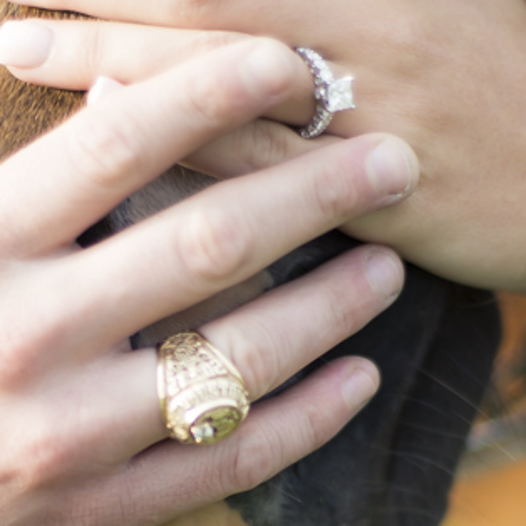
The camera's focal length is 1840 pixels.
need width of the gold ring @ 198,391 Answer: I'd put it at 2.1 centimetres.
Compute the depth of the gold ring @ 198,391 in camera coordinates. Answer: 45.1 centimetres.
